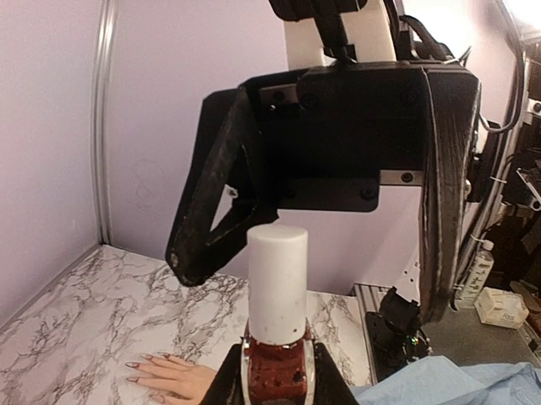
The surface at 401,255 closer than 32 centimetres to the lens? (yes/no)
No.

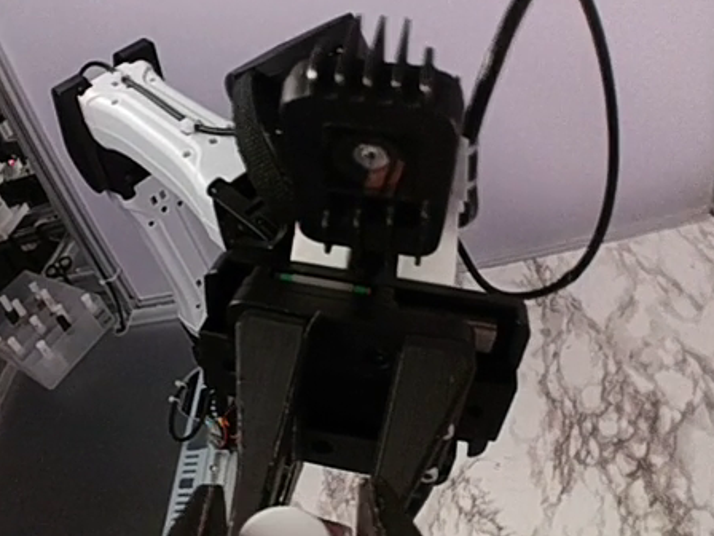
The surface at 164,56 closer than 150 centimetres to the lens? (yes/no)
Yes.

